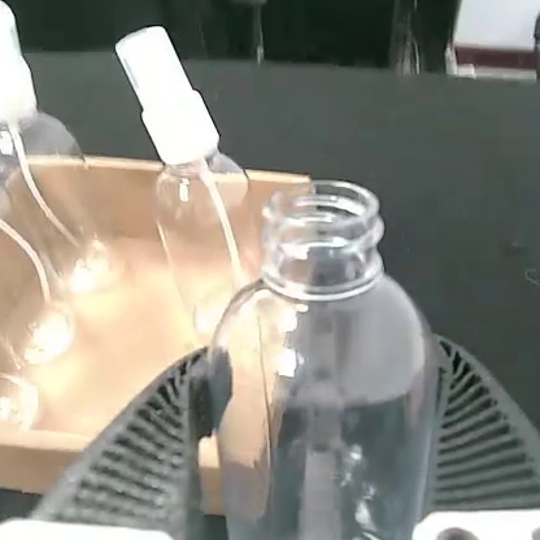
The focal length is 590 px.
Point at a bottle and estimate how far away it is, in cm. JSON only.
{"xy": [326, 348], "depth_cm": 10.4}
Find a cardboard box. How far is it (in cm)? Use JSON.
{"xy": [133, 329], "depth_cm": 28.9}
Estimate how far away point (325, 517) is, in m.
0.114
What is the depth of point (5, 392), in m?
0.265
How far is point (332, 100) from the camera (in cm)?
41.1
